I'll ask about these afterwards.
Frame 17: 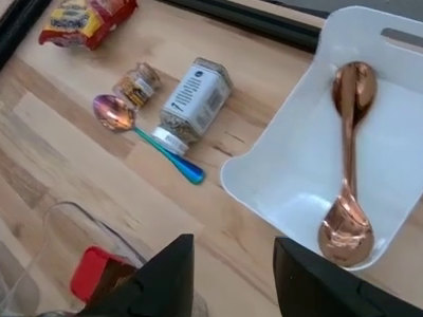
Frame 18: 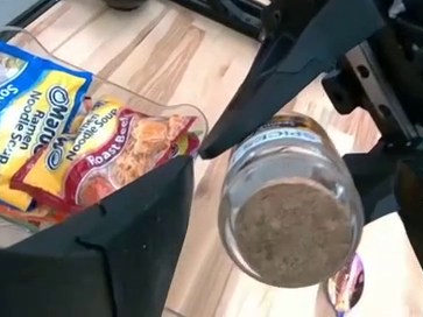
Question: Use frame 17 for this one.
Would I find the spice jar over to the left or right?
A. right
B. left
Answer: B.

